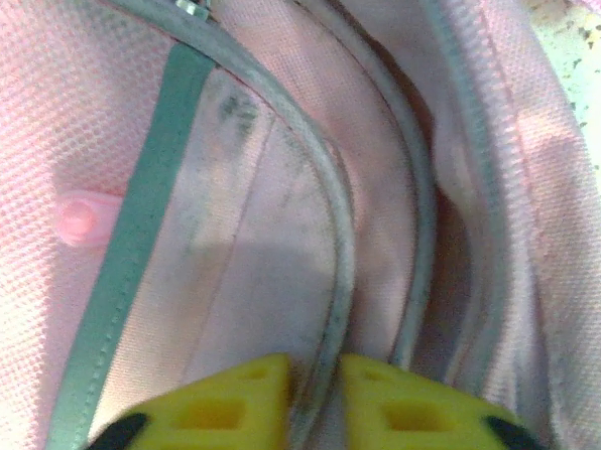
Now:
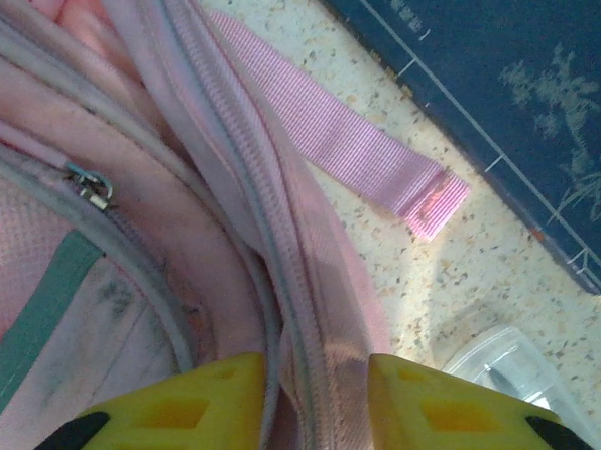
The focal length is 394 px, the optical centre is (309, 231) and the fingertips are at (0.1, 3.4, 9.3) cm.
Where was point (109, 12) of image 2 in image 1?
out of view
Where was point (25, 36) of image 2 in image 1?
out of view
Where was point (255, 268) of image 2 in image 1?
[384, 76]
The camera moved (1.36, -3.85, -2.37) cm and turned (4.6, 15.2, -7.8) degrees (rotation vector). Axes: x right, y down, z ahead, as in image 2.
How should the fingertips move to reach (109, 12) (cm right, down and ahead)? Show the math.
In image 1: out of view, so can't triangulate
Depth: about 11.9 cm
Right of the camera = (x - centre x) * depth / focal length = (109 - 309) * 11.9 / 394 = -6.0 cm
Down from the camera = (y - centre y) * depth / focal length = (12 - 231) * 11.9 / 394 = -6.6 cm
Offset = (right, down, depth) - fingertips = (-6.0, -6.6, 11.9) - (0.1, 3.4, 9.3) = (-6.1, -10.0, 2.6) cm
Is that point where the fingertips would close? no
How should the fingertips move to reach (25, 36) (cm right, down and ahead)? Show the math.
In image 1: out of view, so can't triangulate
Depth: about 12.4 cm
Right of the camera: about -9.1 cm
Down from the camera: about -6.2 cm
Offset = (right, down, depth) - fingertips = (-9.1, -6.2, 12.4) - (0.1, 3.4, 9.3) = (-9.2, -9.6, 3.1) cm
Is that point where the fingertips would close? no
